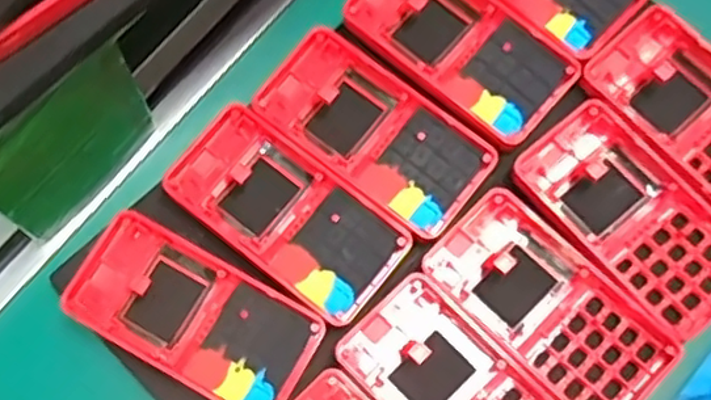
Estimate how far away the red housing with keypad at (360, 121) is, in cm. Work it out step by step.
Opposite edges: (285, 59), (469, 200)
Real size ≈ 12.1 cm
Apparent size = sqrt((469 - 285)^2 + (200 - 59)^2) = 232 px
Focal length ≈ 750 px
Distance = focal length * real size / apparent size = 750 * 12.1 / 232 = 39.1 cm
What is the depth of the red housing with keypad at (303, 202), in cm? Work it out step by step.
Opposite edges: (197, 138), (381, 287)
Real size ≈ 12.1 cm
Apparent size = sqrt((381 - 197)^2 + (287 - 138)^2) = 237 px
Distance = focal length * real size / apparent size = 750 * 12.1 / 237 = 38.3 cm
